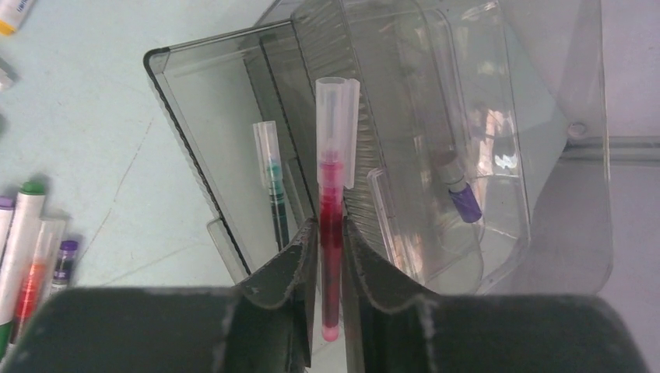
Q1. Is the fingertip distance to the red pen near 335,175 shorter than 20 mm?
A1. No.

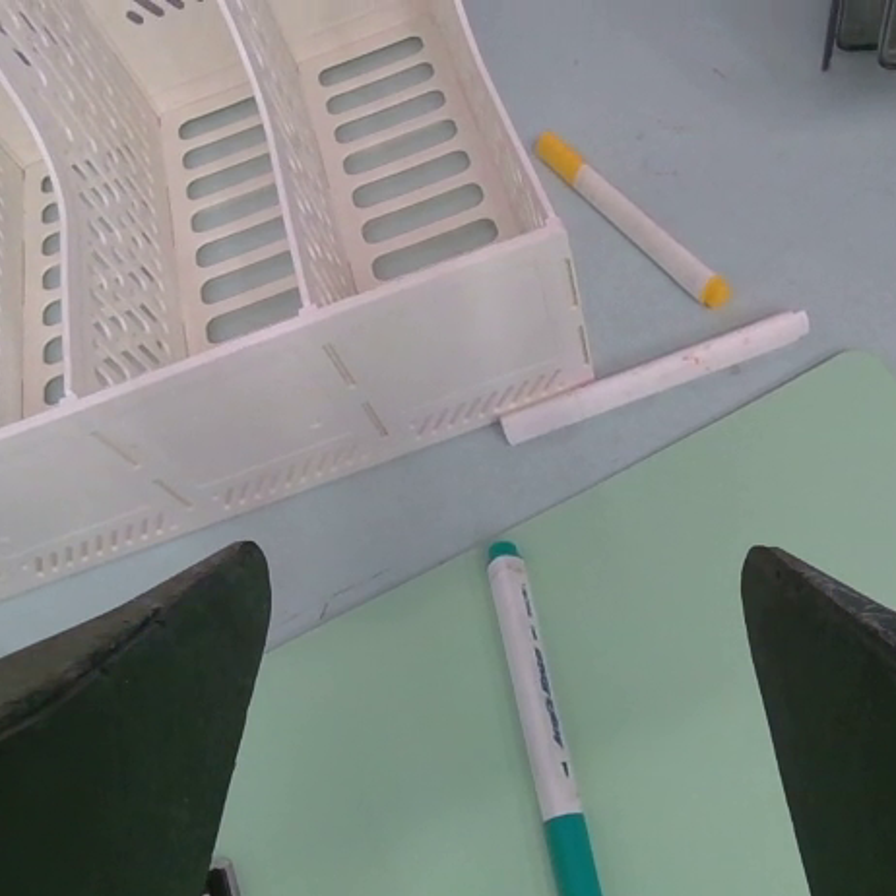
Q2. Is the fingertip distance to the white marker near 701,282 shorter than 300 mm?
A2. Yes.

